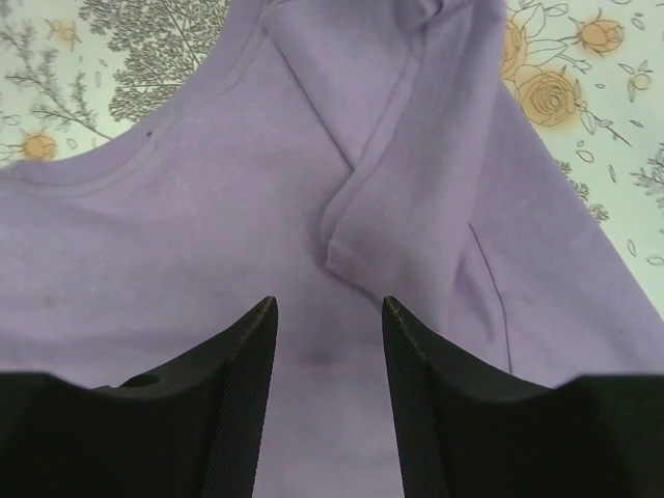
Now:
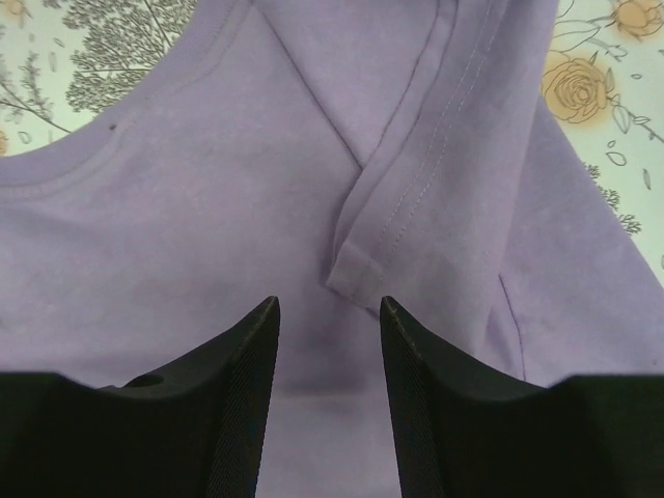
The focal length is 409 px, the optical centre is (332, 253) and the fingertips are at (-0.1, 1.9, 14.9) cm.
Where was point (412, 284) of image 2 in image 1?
[392, 272]
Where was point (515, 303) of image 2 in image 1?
[499, 282]
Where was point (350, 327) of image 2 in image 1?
[346, 304]
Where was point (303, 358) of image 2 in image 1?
[305, 331]
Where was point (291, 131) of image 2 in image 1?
[303, 135]
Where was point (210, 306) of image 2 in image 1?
[231, 288]
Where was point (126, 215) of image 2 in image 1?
[159, 209]
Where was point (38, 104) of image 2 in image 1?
[84, 115]
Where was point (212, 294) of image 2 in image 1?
[233, 277]
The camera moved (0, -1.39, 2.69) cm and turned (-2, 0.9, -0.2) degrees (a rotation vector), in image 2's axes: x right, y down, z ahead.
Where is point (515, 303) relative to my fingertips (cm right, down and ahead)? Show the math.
In image 1: (499, 282)
Lens distortion: small
Corrected for the turn = (499, 282) rotated by (2, -0.9, 0.2) degrees = (491, 268)
Disparity in y = 268 - 303 = -35 px
Pixels from centre = 268 - 253 = 15 px
Depth = (focal length * move down - pixels from centre * move ahead) / disparity = (409 * (-1.39) - 15 * 2.69) / (-35) = (-568.51 - 40.35) / (-35) = -608.86 / (-35) = 17.4 cm
Right of the camera = (x - centre x) * depth / focal length = (515 - 332) * 17.4 / 409 = 7.8 cm
Down from the camera = (y - centre y) * depth / focal length = (303 - 253) * 17.4 / 409 = 2.1 cm
Offset = (right, down, depth) - fingertips = (7.8, 2.1, 17.4) - (-0.1, 1.9, 14.9) = (7.9, 0.2, 2.5) cm
If I closed now, would that point be between the fingertips? no
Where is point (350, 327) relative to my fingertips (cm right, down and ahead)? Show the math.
In image 1: (346, 304)
Lens distortion: small
Corrected for the turn = (346, 304) rotated by (2, -0.9, 0.2) degrees = (339, 290)
Disparity in y = 290 - 327 = -37 px
Pixels from centre = 290 - 253 = 37 px
Depth = (focal length * move down - pixels from centre * move ahead) / disparity = (409 * (-1.39) - 37 * 2.69) / (-37) = (-568.51 - 99.53) / (-37) = -668.04 / (-37) = 18.1 cm
Right of the camera = (x - centre x) * depth / focal length = (350 - 332) * 18.1 / 409 = 0.8 cm
Down from the camera = (y - centre y) * depth / focal length = (327 - 253) * 18.1 / 409 = 3.3 cm
Offset = (right, down, depth) - fingertips = (0.8, 3.3, 18.1) - (-0.1, 1.9, 14.9) = (0.9, 1.4, 3.2) cm
If I closed now, would that point be between the fingertips? no
